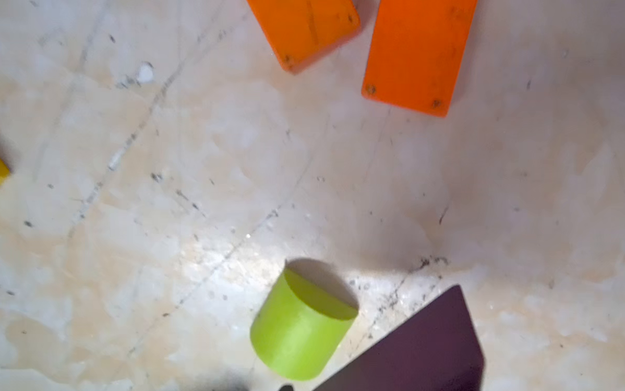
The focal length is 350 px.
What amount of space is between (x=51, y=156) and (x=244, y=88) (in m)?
0.081

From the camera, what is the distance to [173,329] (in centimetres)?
16.1

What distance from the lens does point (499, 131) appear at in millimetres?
126

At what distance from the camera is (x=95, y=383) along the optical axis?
0.564ft

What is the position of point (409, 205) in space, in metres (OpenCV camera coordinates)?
(0.039, 0.004, 0.136)

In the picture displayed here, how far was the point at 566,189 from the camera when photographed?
125mm

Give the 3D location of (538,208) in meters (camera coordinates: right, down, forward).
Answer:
(0.089, 0.005, 0.128)

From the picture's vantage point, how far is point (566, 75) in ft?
0.390

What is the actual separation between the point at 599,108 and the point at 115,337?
21.7 cm

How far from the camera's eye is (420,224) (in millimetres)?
136

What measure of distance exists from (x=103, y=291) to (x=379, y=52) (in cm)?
14.5

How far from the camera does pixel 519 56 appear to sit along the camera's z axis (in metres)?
0.120

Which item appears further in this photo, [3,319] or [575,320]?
[3,319]

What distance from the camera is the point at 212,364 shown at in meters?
0.162

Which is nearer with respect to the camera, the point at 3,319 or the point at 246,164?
the point at 246,164

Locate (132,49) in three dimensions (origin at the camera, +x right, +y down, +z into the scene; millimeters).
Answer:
(-65, -49, 142)

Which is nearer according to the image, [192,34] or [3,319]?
[192,34]

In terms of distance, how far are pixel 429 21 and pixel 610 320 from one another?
13.6cm

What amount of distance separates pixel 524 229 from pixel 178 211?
13.9cm

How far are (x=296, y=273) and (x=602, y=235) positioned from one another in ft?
0.410

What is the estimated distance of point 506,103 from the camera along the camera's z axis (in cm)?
12.4
